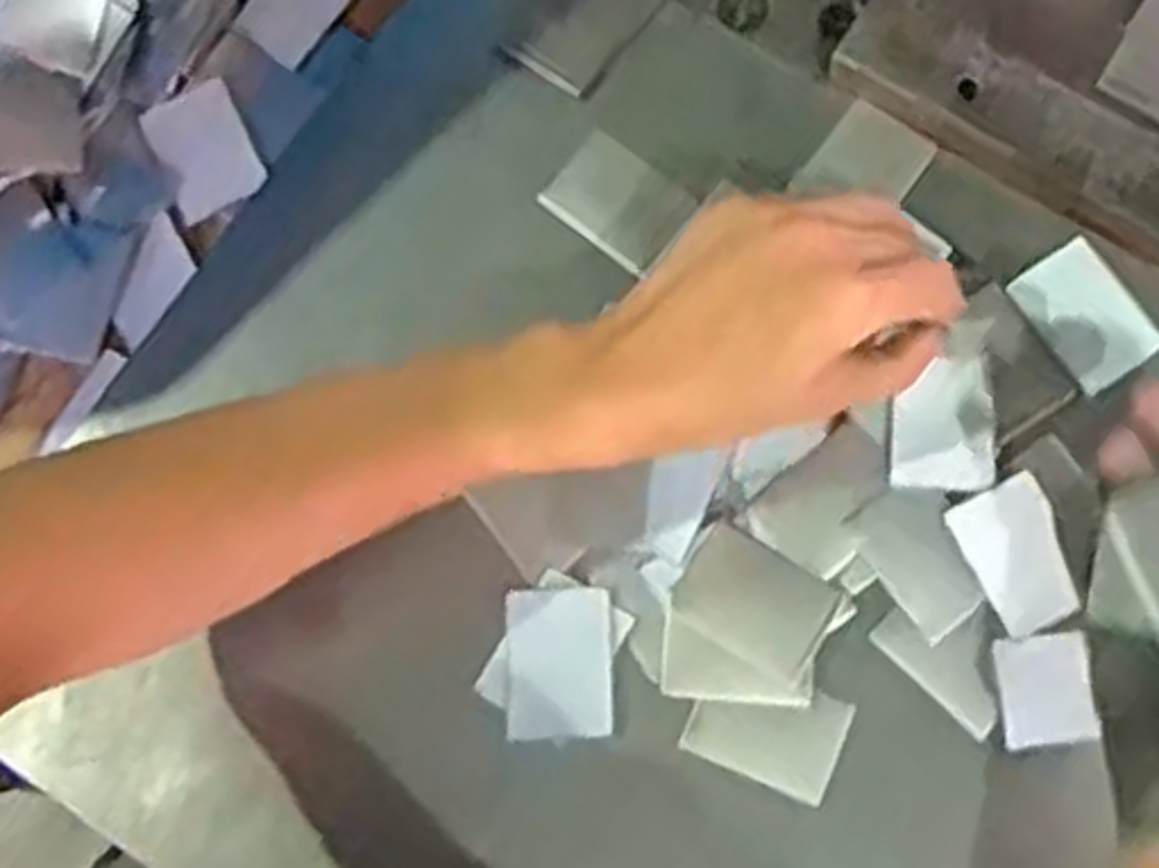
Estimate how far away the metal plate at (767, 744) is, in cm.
45.1
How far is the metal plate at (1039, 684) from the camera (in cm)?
45.1
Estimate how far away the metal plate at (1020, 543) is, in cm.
46.1
